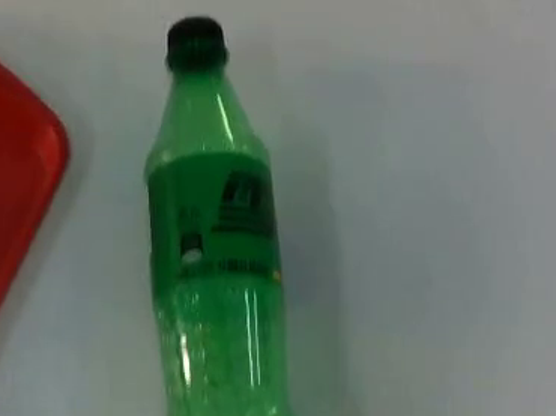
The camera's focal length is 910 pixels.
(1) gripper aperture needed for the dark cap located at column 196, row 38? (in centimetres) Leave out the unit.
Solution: 2.7
